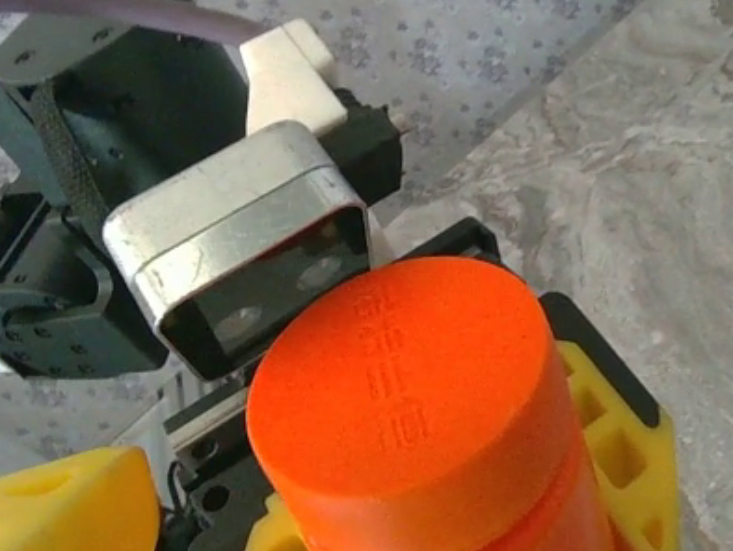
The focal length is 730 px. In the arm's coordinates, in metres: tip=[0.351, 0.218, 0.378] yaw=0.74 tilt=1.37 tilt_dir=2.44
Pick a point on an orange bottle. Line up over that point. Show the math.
Orange bottle: at (413, 429)
Where the gripper would land: (447, 477)
Gap right in the image ≈ -0.002 m
Gap up in the image ≈ 0.005 m
Image right, in the arm's axes = (cos(yaw), sin(yaw)) = (cos(0.74), sin(0.74)) = (0.738, 0.674)
Image up, in the arm's axes = (-sin(yaw), cos(yaw)) = (-0.674, 0.738)
Move = gap right · image right + gap up · image up = -0.002 · (0.738, 0.674) + 0.005 · (-0.674, 0.738) = (-0.005, 0.002) m
New position = tip + move = (0.351, 0.218) + (-0.005, 0.002) = (0.346, 0.220) m
Distance to move = √((-0.005)² + 0.002²) = 0.005 m
Lined up to begin with (within 0.02 m)? 0.005 < 0.02, so yes
